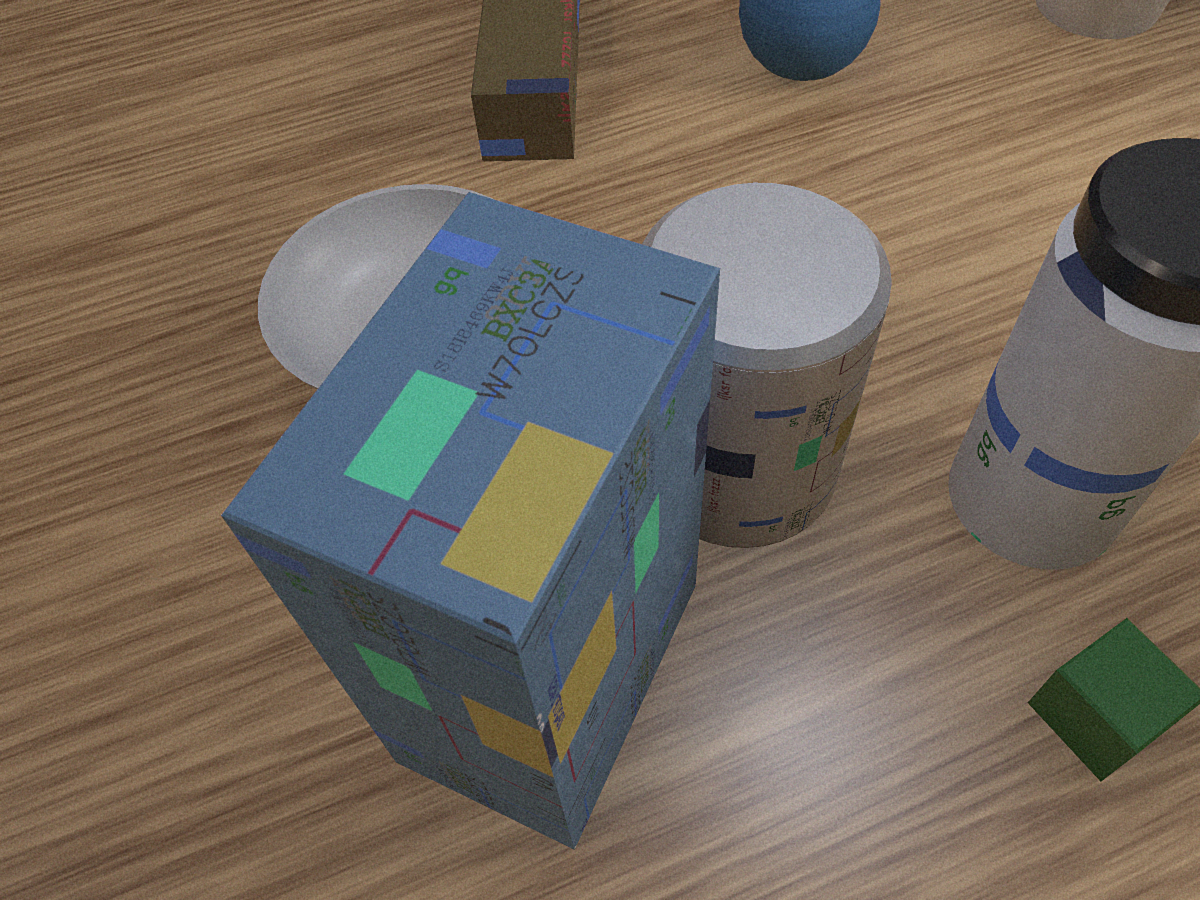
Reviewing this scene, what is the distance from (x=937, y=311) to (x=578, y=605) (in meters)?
0.273

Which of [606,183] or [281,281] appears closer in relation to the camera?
[281,281]

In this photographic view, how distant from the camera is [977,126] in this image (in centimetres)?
48.5

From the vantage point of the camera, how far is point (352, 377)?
21.1 centimetres

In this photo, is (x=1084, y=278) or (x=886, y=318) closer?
(x=1084, y=278)

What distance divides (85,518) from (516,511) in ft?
0.866

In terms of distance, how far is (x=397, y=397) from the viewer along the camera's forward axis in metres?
0.207

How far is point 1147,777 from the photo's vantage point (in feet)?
1.031

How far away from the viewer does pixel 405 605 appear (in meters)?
0.188

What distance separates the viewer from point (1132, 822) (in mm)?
307

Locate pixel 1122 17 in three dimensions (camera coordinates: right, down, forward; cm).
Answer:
(26.1, -21.6, 50.5)

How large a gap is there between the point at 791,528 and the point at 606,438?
0.172 m

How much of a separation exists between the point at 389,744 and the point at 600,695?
81mm

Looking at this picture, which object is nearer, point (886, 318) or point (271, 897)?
point (271, 897)

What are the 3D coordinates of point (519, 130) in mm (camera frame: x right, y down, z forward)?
(-37, -148, 470)

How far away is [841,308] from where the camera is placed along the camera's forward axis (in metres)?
0.281

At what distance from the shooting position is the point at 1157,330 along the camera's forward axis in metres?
0.252
